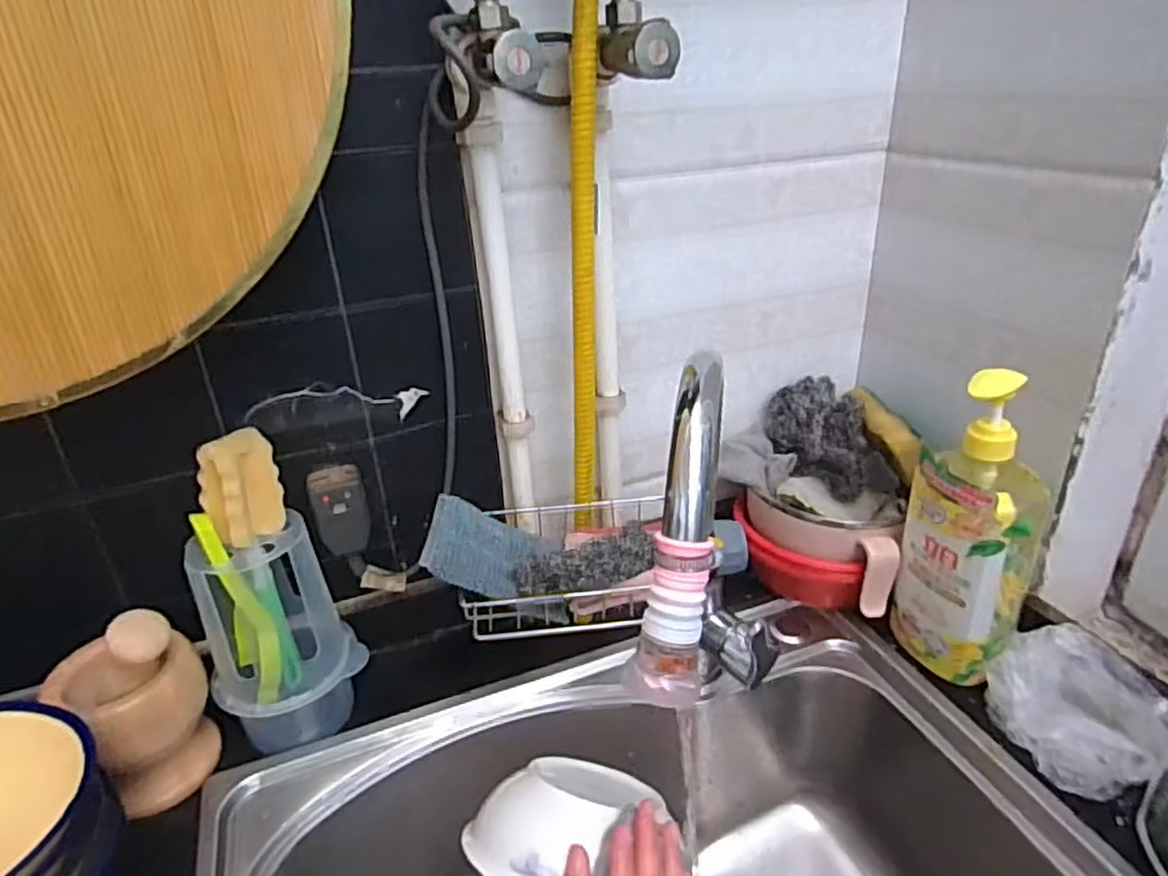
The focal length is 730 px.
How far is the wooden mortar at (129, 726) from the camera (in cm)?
55.1
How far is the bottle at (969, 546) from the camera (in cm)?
58.9
